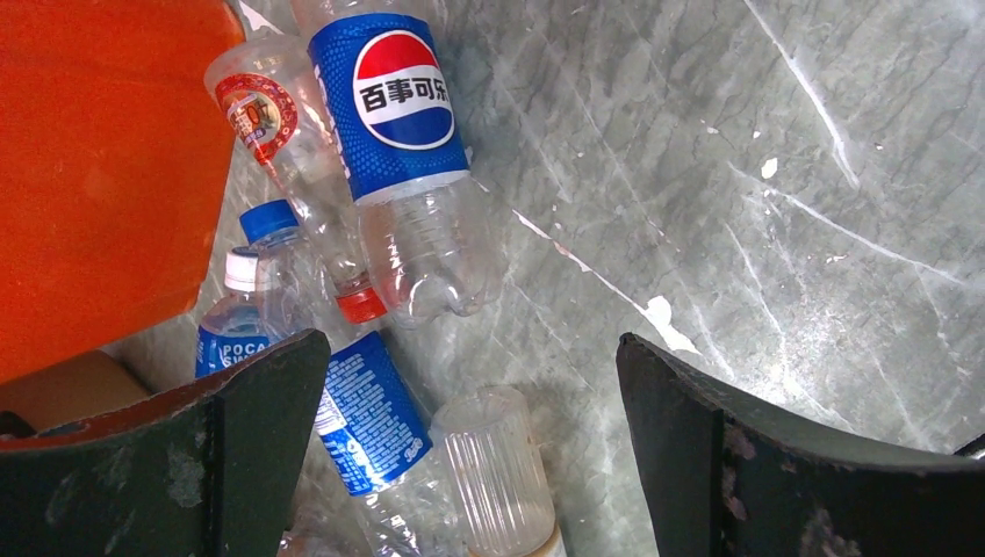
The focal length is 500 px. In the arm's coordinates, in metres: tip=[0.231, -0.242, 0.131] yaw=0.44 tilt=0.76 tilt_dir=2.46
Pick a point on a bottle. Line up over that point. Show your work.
Bottle: at (432, 258)
Where the gripper would land: (570, 270)
Error right in the image ≈ -0.052 m
Error up in the image ≈ 0.010 m
Image right, in the arm's axes = (cos(yaw), sin(yaw)) = (cos(0.44), sin(0.44)) = (0.905, 0.426)
Image up, in the arm's axes = (-sin(yaw), cos(yaw)) = (-0.426, 0.905)
Move = error right × image right + error up × image up = -0.052 × (0.905, 0.426) + 0.010 × (-0.426, 0.905) = (-0.051, -0.013) m
Goal = tip + move = (0.231, -0.242) + (-0.051, -0.013) = (0.180, -0.255) m
Distance to move = √((-0.051)² + (-0.013)²) = 0.053 m
Lined up before the move (within 0.02 m)? 0.053 ≥ 0.02, so no
